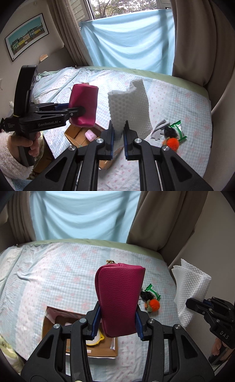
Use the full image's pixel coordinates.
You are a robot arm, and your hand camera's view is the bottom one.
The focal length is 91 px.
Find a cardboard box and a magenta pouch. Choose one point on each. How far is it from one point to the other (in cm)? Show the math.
Cardboard box: at (101, 351), depth: about 28.7 cm
Magenta pouch: at (119, 299), depth: about 9.8 cm
Offset in the image plane: about 28.0 cm
Depth offset = 28.7 - 9.8 = 18.9 cm
Straight-line distance = sqrt(offset in the image plane^2 + depth offset^2) = sqrt(28.0^2 + 18.9^2) = 33.8 cm
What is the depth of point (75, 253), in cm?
61.5
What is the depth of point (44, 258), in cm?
53.6
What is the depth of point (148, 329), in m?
0.069
